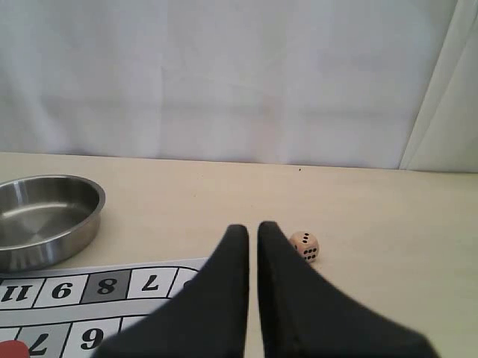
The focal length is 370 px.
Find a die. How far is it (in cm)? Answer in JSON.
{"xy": [304, 247], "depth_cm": 44.2}
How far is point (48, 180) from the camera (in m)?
0.545
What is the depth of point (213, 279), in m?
0.081
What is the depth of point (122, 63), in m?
0.648
